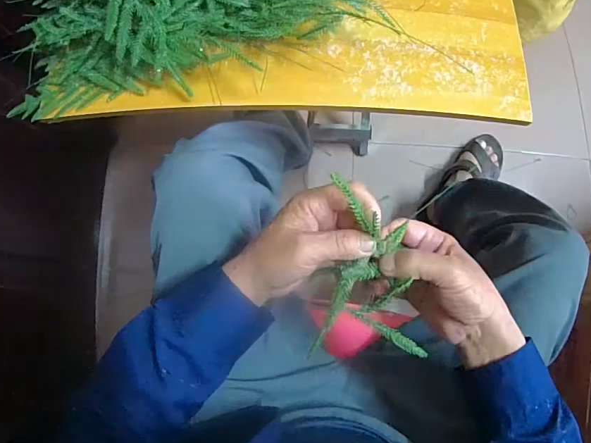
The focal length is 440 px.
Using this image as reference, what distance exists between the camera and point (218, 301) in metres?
0.371

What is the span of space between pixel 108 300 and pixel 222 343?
2.418ft

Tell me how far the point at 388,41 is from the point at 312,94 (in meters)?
0.109

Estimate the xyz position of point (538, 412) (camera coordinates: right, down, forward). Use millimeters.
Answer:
(212, 164, 308)

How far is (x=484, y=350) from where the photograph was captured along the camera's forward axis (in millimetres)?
330

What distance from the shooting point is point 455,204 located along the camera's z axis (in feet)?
2.390

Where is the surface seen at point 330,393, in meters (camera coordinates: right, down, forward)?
(0.041, 0.205, 0.491)

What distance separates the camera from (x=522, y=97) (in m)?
0.424

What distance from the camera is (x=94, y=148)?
98.4cm

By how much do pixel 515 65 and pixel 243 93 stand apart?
0.313 meters

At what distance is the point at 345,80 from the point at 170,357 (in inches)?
12.81

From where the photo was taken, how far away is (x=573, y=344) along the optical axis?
611mm

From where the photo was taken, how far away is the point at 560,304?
0.411 metres

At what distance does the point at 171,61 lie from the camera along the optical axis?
16.85 inches

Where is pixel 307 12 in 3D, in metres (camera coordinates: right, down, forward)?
(0.011, -0.201, 0.385)

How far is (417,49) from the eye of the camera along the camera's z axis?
0.444 meters
